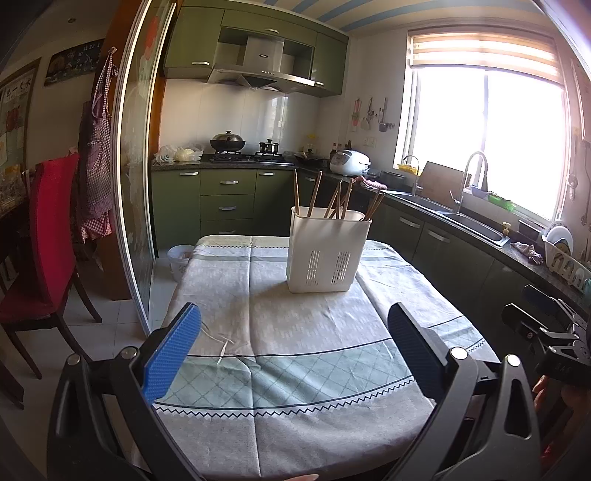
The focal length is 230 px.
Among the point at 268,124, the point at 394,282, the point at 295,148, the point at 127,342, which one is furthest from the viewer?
the point at 295,148

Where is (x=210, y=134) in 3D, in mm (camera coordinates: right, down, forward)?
(-817, -1063, 1949)

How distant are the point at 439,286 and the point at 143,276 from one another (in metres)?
1.59

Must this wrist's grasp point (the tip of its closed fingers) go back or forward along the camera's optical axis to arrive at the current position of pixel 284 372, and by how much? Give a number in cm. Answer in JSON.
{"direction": "forward", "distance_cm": 14.0}

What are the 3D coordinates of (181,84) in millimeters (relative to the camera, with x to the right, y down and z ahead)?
(-1075, -1511, 1586)

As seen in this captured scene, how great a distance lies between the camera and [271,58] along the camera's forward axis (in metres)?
1.59

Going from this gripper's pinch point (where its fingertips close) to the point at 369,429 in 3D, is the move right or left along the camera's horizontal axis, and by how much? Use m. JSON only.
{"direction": "right", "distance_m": 0.092}

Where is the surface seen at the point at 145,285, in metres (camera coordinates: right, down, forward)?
(-0.888, 0.257, 1.137)

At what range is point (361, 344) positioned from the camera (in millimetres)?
329

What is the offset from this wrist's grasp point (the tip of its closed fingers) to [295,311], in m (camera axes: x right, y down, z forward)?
(0.004, 0.087, 0.259)

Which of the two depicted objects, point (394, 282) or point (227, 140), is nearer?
point (394, 282)

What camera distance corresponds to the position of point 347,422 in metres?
0.20

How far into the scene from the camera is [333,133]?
219.4cm

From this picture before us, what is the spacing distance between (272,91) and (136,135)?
162.2 centimetres

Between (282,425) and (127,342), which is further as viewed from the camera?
(127,342)

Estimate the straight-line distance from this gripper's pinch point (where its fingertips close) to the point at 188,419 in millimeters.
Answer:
210

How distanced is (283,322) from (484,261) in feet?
2.88

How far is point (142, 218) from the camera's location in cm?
126.2

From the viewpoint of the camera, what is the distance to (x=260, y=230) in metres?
2.08

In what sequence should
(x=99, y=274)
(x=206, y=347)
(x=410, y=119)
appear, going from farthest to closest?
(x=410, y=119) > (x=99, y=274) > (x=206, y=347)

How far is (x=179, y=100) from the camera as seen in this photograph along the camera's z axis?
5.442 ft

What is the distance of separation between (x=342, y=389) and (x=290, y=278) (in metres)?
0.23

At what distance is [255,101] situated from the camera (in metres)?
2.00

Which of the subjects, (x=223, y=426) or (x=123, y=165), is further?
(x=123, y=165)

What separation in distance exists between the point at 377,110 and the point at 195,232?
6.374ft

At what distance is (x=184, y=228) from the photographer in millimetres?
1731

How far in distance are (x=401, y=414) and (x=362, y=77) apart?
248.8 centimetres
